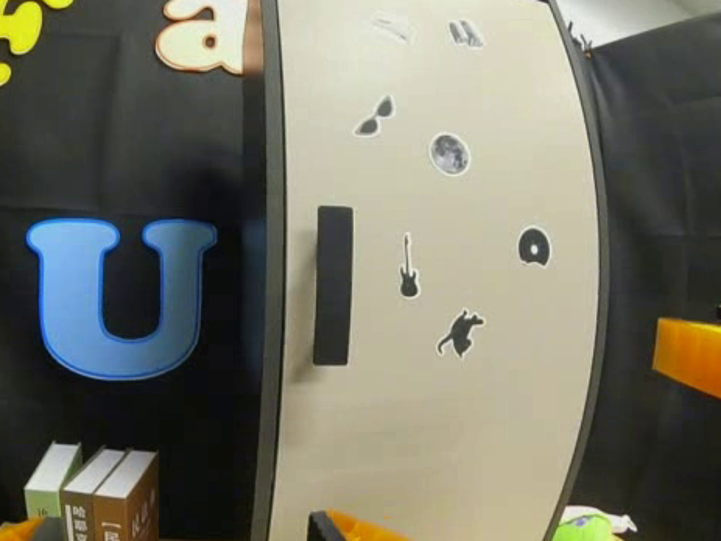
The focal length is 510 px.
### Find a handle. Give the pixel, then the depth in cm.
x=334, y=286, 39.5 centimeters

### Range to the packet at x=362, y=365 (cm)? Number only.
can't see any packet

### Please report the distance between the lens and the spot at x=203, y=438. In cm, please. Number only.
78.4

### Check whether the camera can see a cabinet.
yep

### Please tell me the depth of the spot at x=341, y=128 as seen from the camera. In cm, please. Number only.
43.2

